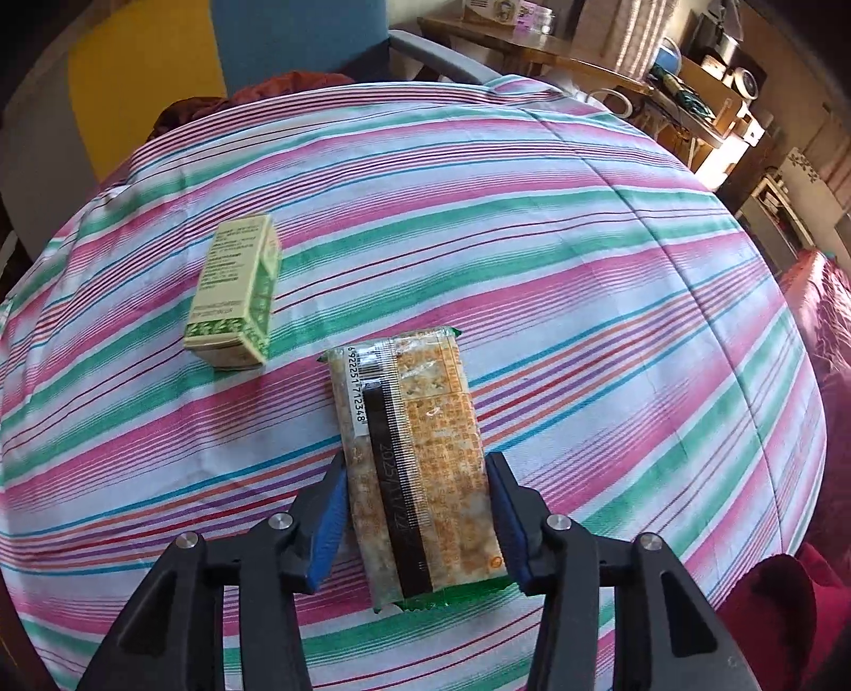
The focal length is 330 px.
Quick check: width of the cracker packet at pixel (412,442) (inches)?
1.8 in

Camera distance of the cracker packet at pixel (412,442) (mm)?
107 mm

